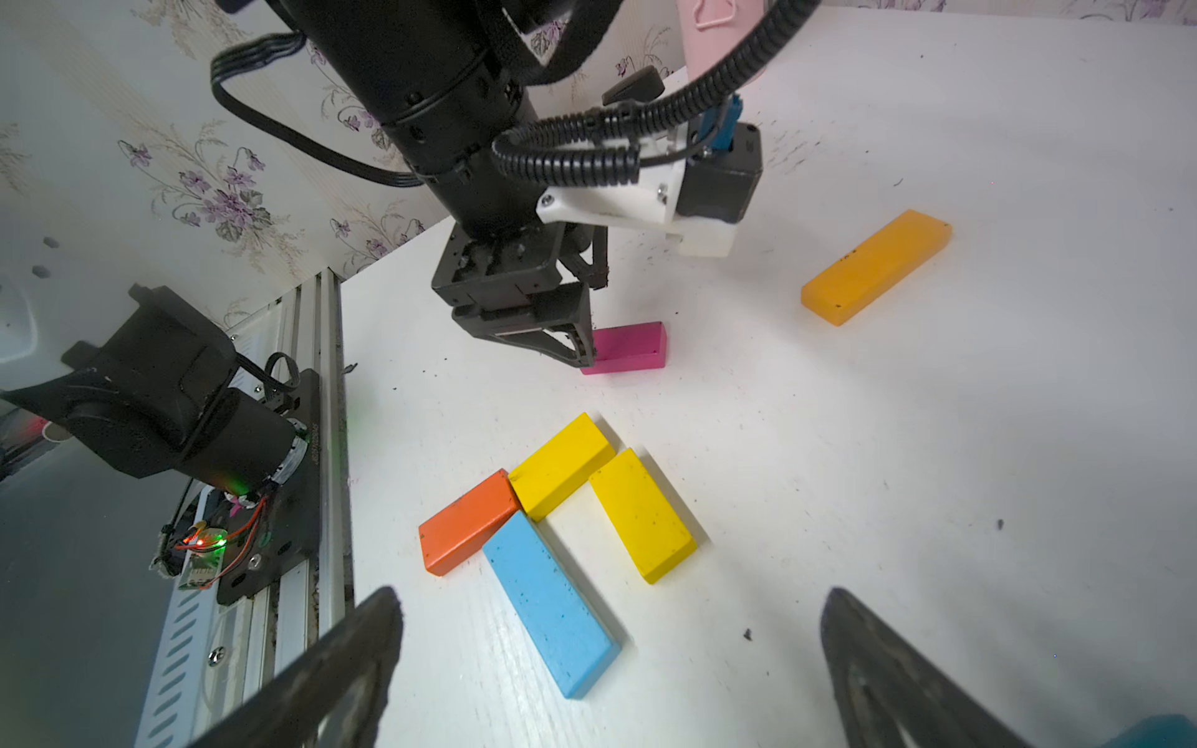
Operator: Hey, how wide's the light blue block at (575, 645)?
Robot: Approximately 2.9 centimetres.
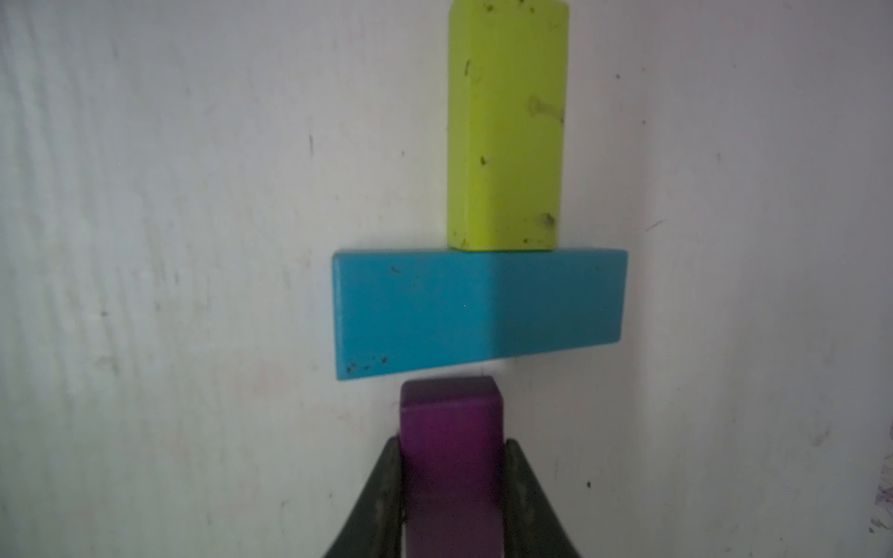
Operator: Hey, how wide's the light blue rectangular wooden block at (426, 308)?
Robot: Approximately 2.9 centimetres.
